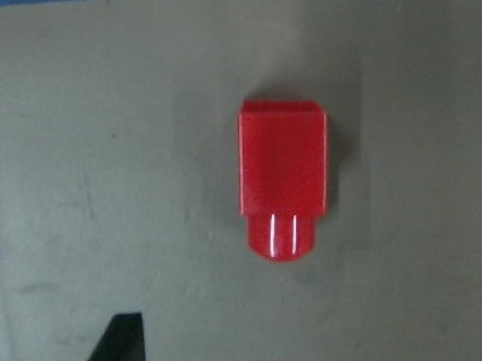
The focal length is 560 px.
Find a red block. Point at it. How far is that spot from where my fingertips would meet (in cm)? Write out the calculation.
Where the fingertips would meet: at (311, 322), depth ~ 16.0 cm
Red block: at (285, 188), depth ~ 19.6 cm
Ahead = object depth - fingertip depth = 19.6 - 16.0 = 3.6 cm
Right of the fingertips ~ -0.7 cm
Down from the fingertips ~ -3.4 cm
Distance = sqrt(ahead**2 + right**2 + down**2) = sqrt(3.6**2 + (-0.7)**2 + (-3.4)**2) = 5.0 cm
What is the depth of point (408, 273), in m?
0.236
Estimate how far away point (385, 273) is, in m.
0.236
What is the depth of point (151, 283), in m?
0.235
